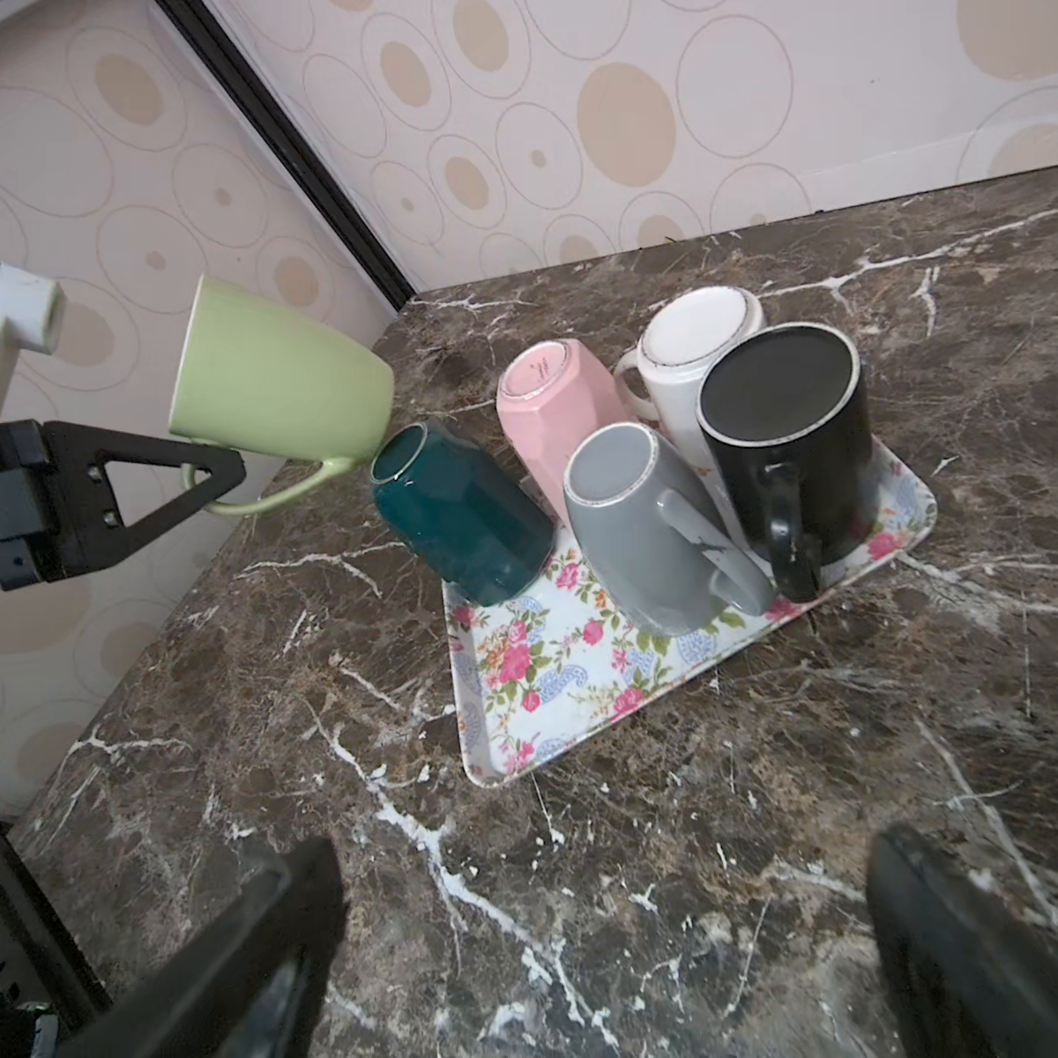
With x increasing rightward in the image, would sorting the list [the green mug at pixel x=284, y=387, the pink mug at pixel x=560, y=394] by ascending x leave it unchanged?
Yes
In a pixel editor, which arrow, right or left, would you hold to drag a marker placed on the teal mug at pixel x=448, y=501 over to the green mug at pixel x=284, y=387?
Left
